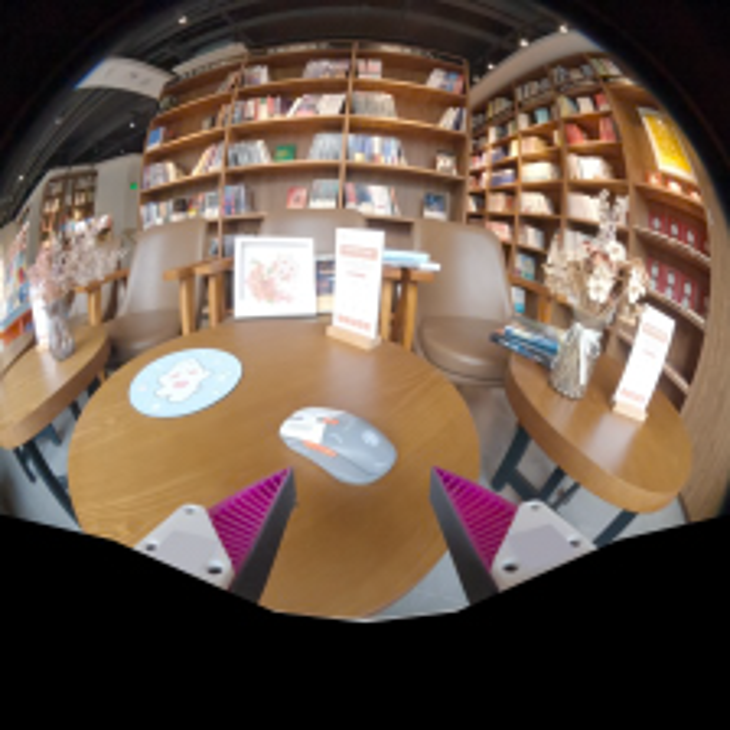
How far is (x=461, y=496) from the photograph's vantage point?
0.380 feet

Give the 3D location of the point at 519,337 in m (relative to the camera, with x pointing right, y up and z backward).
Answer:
(0.353, 0.061, -0.583)

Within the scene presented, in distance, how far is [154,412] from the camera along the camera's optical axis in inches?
12.03

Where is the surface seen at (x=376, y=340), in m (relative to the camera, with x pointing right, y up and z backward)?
(0.021, 0.044, -0.543)

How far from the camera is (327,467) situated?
27.0 cm

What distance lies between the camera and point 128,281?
95.5cm

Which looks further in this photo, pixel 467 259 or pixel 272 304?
pixel 467 259

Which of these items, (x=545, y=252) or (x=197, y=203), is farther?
(x=545, y=252)

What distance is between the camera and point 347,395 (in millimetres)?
394

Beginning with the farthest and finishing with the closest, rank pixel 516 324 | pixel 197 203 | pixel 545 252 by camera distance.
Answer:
pixel 545 252 → pixel 197 203 → pixel 516 324

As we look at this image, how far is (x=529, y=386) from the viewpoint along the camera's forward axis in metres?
0.458

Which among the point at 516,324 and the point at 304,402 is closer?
the point at 304,402

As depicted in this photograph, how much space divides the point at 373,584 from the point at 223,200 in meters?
2.214

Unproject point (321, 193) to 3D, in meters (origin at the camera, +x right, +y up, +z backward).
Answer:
(-0.300, 1.151, -1.672)

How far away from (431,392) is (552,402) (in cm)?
22.6

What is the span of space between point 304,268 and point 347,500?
87.6cm

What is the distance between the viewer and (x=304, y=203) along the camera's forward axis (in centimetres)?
188.4

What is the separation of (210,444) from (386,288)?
694 mm

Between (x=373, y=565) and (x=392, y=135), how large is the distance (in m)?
2.434

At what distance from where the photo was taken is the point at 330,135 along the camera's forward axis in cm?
145.6

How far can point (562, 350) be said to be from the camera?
42.1 cm

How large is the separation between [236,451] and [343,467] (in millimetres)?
121

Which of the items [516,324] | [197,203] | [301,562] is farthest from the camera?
[197,203]
